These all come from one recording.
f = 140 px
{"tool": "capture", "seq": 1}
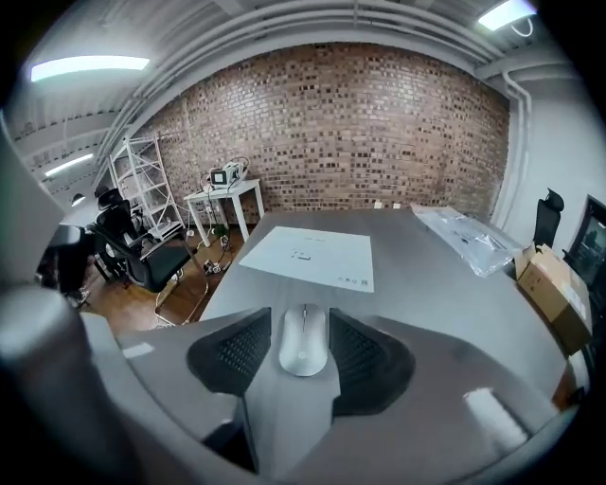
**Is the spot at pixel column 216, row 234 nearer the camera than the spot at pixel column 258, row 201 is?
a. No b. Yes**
a.

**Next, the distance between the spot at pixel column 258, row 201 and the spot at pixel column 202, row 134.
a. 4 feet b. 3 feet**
a.

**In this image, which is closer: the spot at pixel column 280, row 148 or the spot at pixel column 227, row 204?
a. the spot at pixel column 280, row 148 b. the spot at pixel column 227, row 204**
a.

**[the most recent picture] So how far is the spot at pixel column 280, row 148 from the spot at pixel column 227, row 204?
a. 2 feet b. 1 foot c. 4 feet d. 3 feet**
c.

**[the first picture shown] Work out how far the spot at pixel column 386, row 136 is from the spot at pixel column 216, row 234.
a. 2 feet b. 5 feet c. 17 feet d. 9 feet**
d.

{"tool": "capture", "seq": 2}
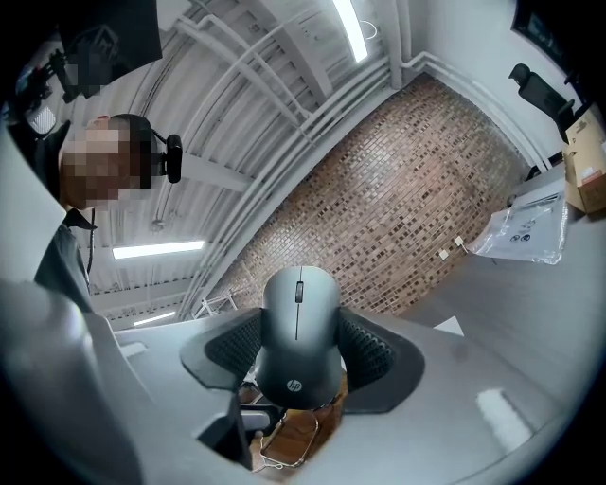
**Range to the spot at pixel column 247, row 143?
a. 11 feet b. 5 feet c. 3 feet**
b.

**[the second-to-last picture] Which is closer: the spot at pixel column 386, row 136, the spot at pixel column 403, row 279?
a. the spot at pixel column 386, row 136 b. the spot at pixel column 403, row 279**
b.

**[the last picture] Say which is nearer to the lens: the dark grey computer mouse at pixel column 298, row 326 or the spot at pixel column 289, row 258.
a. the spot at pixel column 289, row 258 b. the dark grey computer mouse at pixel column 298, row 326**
b.

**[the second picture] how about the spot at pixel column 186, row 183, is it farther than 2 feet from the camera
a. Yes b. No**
a.

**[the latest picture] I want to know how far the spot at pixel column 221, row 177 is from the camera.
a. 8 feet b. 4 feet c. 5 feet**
c.

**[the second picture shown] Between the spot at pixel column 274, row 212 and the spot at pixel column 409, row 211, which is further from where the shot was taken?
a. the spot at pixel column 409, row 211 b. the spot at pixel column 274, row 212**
b.

